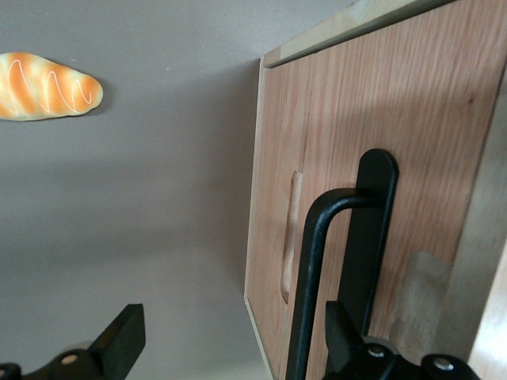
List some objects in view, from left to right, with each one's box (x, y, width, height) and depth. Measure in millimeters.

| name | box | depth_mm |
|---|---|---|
| orange bread loaf | [0, 52, 103, 68] | 296 |
| wooden cabinet | [246, 0, 261, 380] | 123 |

